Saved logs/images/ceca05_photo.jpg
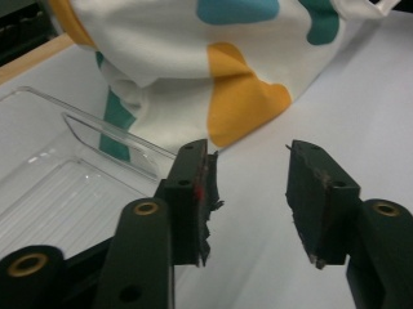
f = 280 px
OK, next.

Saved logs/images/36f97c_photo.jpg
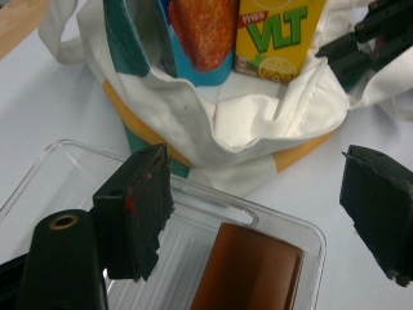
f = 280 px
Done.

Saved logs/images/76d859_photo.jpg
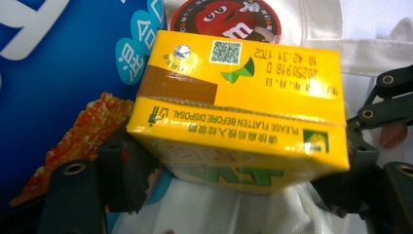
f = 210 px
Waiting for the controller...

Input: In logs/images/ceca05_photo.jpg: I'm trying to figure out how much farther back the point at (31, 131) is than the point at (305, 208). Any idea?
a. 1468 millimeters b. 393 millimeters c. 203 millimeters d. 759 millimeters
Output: c
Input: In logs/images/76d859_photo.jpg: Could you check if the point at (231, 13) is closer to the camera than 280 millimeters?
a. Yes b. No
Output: a
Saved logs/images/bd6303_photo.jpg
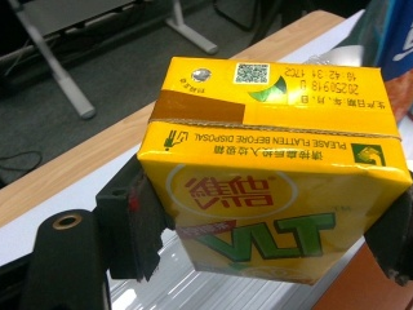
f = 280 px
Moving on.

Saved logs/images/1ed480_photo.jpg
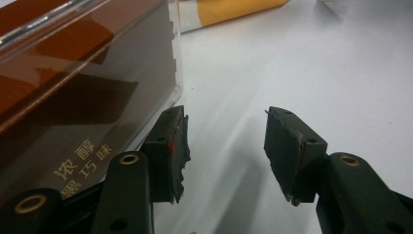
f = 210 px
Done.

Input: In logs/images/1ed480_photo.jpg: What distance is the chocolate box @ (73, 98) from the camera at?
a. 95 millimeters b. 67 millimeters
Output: b
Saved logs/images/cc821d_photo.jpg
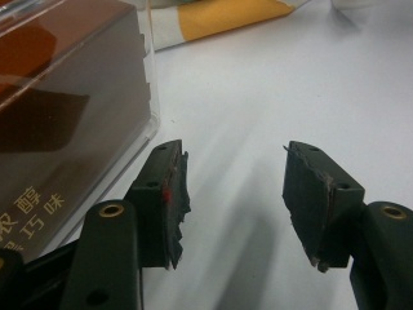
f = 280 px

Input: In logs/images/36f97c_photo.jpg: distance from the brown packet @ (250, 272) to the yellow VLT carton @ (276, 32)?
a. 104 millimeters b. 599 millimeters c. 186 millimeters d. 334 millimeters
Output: c
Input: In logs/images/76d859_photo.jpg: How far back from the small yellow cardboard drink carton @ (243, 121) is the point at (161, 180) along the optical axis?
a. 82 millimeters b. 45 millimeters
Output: a
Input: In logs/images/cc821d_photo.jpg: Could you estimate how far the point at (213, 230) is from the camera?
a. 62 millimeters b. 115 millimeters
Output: b
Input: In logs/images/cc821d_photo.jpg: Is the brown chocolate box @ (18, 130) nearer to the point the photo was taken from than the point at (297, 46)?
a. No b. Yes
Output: b
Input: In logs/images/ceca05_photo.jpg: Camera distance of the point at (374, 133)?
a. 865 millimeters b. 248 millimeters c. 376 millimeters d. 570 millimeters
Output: b
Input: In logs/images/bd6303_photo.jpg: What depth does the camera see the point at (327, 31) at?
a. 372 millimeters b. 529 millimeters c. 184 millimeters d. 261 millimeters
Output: b
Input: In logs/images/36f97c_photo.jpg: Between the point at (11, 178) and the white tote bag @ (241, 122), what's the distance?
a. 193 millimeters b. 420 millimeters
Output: a
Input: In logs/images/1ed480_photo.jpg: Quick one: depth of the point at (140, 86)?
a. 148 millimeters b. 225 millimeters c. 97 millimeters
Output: c
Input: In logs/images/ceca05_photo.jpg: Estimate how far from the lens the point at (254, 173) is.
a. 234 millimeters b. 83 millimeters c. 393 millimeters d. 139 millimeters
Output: a
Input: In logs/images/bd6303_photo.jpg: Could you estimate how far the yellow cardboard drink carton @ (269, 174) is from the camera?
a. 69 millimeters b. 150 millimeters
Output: a
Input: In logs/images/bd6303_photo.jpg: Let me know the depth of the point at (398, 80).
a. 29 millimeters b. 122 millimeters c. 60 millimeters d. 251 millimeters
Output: d
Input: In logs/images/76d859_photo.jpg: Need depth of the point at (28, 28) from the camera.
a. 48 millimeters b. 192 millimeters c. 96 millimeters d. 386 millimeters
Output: a
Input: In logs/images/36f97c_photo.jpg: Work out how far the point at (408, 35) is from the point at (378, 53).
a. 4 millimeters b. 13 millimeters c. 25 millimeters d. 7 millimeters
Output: c
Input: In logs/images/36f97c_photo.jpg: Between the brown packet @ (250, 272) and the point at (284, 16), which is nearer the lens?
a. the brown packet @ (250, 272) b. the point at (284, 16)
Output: a
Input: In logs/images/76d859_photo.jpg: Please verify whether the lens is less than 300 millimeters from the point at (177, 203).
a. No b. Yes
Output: b
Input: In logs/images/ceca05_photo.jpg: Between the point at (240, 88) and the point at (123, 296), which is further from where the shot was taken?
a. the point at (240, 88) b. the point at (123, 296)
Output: a
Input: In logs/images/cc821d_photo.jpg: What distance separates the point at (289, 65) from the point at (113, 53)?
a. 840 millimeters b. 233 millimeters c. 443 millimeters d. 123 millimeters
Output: d
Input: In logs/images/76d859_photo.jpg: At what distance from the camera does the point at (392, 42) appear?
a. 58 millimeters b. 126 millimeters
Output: b
